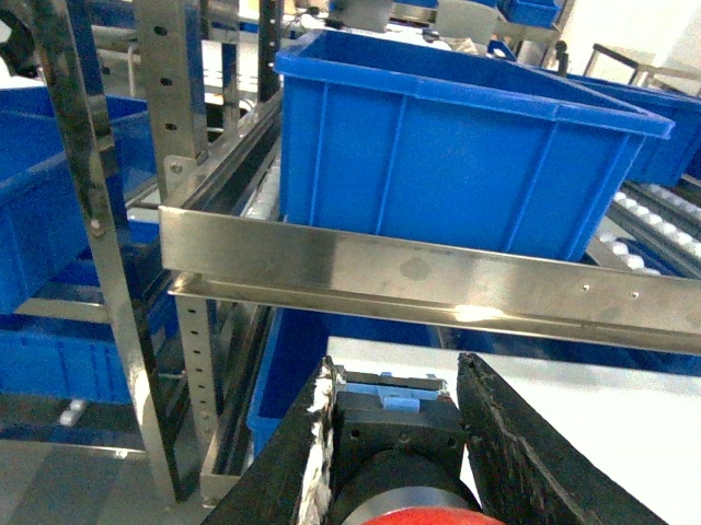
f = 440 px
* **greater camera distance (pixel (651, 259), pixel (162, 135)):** pixel (651, 259)
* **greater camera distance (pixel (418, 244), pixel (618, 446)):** pixel (618, 446)
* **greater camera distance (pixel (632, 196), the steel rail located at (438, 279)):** pixel (632, 196)
